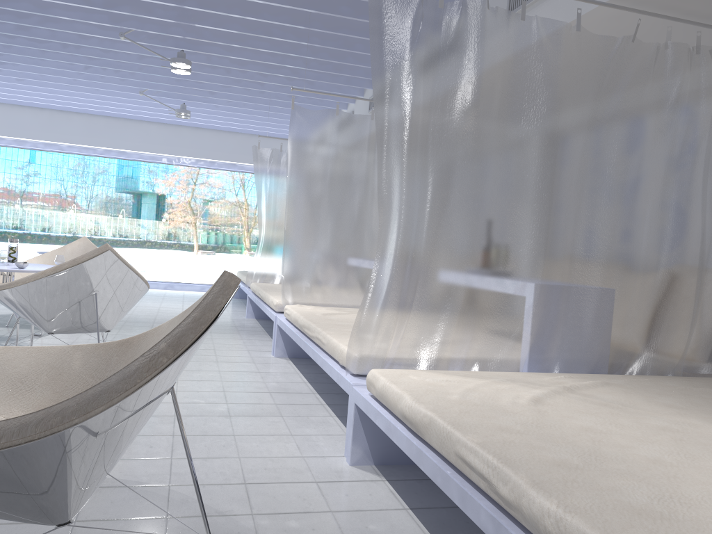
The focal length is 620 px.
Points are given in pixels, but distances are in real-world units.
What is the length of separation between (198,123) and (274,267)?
3495mm

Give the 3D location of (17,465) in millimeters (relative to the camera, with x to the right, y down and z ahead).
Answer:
(-592, 347, 1078)

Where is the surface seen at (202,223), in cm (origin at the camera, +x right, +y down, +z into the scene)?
(-273, -77, 1097)

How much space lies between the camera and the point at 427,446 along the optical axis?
5.67 ft

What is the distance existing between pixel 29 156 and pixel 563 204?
9936 millimetres

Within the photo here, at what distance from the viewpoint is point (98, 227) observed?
10521 mm

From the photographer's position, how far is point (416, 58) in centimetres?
240

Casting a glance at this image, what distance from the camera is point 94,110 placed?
8749 mm

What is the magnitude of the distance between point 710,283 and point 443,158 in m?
1.48

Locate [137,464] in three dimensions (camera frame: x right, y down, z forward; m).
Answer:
(-0.79, 0.71, 2.23)

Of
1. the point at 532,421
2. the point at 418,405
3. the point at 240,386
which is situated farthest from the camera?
the point at 240,386

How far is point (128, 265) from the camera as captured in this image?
358 centimetres

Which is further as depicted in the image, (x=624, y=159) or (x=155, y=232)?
(x=155, y=232)

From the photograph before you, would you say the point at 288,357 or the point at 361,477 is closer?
the point at 361,477

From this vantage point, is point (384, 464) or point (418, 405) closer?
point (418, 405)

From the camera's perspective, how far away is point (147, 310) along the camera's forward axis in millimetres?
6648

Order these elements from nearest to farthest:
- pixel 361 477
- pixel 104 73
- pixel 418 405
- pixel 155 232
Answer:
pixel 418 405 < pixel 361 477 < pixel 104 73 < pixel 155 232

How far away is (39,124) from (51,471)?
8.72 m

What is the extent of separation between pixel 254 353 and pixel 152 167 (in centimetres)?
710

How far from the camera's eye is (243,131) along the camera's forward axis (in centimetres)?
931

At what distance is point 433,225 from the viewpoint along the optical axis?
8.20ft

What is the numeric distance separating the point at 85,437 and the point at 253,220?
402 inches

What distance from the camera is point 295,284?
4570 mm
